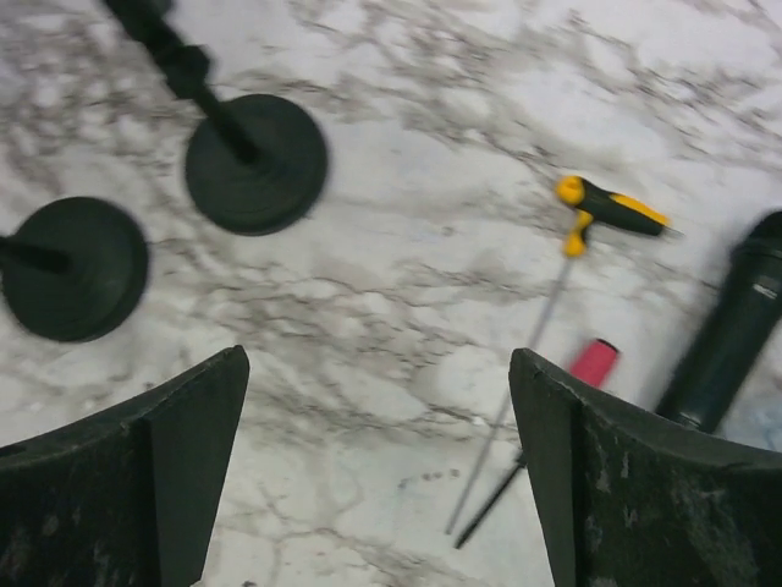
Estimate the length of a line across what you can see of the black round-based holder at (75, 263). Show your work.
Physical size ≈ 11.0 cm
Edges: (74, 197), (74, 341)
Apparent size = 341 − 197 = 144 px
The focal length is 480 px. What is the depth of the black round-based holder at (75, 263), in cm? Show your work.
Depth = focal length × physical size / apparent size = 480 × 11.0 / 144 = 36.7 cm
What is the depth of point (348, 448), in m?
0.32
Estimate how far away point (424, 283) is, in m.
0.34
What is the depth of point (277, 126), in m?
0.35
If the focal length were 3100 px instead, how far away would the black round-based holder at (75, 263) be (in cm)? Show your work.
Depth = focal length × physical size / apparent size = 3100 × 11.0 / 144 = 236.8 cm
